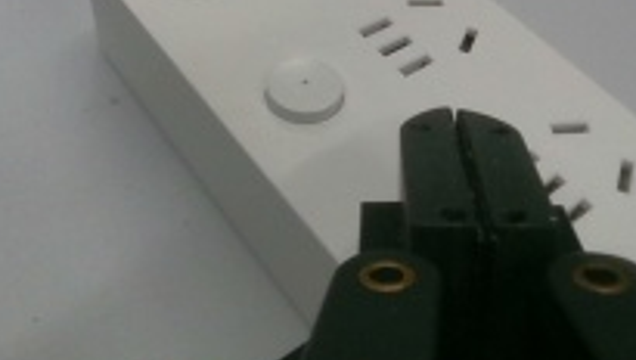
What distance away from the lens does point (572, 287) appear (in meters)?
0.068

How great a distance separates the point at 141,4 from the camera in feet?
0.443

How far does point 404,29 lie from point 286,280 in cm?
5.5

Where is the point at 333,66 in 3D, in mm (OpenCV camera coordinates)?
(3, -22, 128)

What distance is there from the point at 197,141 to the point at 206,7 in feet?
0.088

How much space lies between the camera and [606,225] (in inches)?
4.36

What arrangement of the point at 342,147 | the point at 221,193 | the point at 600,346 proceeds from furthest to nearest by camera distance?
the point at 221,193
the point at 342,147
the point at 600,346

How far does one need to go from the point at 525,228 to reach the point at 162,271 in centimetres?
8.3

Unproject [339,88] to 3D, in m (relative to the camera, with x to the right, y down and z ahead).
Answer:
(0.004, -0.017, 0.123)

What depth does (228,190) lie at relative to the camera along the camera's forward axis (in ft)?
0.441

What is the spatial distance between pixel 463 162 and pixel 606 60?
0.364 feet

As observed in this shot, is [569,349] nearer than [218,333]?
Yes

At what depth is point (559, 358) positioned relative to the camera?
67 millimetres

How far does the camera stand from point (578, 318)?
6.3cm

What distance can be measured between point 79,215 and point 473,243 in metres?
0.094

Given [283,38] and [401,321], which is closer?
[401,321]

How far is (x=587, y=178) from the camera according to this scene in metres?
0.116

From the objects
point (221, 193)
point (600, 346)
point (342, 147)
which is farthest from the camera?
point (221, 193)

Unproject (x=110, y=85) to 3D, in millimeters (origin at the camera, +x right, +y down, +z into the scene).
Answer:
(-49, -23, 163)

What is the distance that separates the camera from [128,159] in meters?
0.152

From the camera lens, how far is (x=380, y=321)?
2.55 inches

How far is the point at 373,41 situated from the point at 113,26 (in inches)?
2.31

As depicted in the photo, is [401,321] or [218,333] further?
[218,333]
